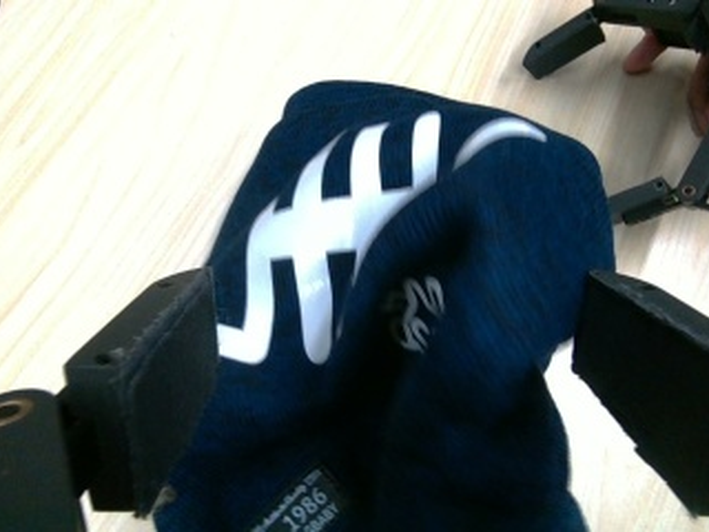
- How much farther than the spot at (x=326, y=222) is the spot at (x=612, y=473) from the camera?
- 6.3 centimeters
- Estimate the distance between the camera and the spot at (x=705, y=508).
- 6.8 centimeters
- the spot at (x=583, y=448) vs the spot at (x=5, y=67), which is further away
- the spot at (x=5, y=67)
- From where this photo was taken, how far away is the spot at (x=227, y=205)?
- 25.5 centimeters
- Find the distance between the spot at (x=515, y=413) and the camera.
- 9.5 centimeters
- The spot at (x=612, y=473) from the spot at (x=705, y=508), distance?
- 17.8 centimeters
